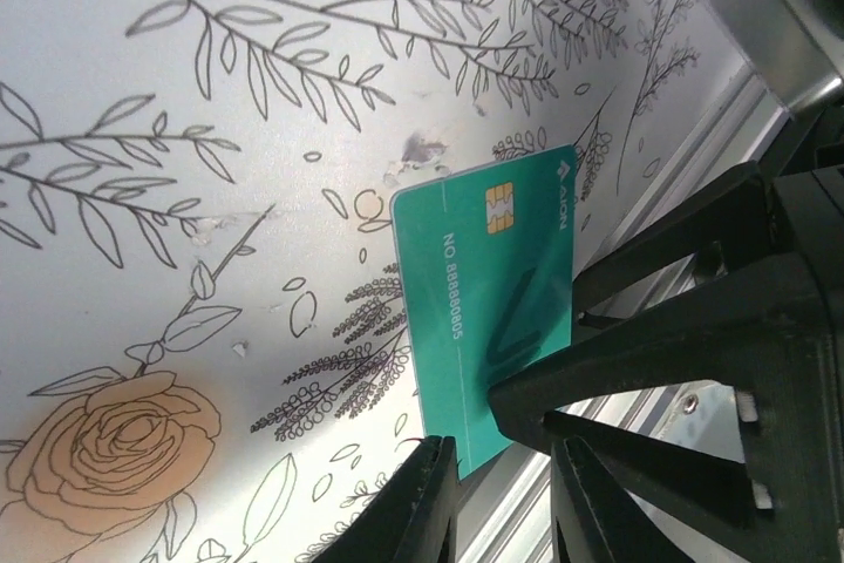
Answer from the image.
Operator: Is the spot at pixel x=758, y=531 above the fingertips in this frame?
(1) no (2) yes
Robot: (1) no
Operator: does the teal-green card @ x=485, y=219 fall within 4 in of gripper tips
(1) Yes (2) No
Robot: (1) Yes
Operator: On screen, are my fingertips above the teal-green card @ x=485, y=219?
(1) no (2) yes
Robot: (1) no
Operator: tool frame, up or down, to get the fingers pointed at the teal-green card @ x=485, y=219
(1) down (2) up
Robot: (2) up
